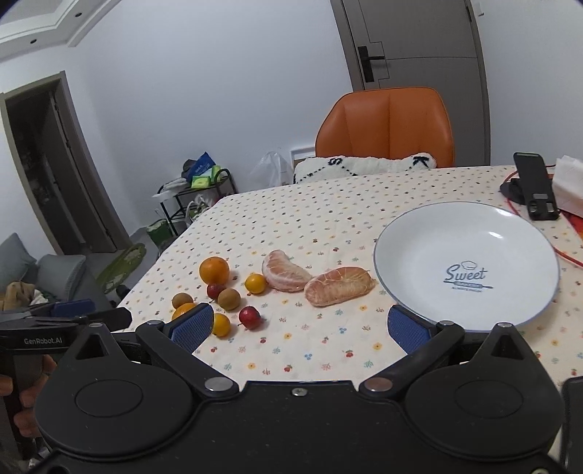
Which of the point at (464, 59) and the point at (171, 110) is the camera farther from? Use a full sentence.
In this photo, of the point at (464, 59) and the point at (171, 110), the more distant one is the point at (171, 110).
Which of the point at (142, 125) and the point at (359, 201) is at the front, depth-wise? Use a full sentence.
Between the point at (142, 125) and the point at (359, 201), the one closer to the camera is the point at (359, 201).
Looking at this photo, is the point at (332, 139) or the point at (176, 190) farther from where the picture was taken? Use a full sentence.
For the point at (332, 139) versus the point at (176, 190), the deeper object is the point at (176, 190).
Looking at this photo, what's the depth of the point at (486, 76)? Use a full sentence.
From where the picture was taken, the point at (486, 76) is about 114.6 cm away.
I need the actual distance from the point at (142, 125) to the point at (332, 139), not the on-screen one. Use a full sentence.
The actual distance between the point at (142, 125) and the point at (332, 139) is close to 188.8 cm.
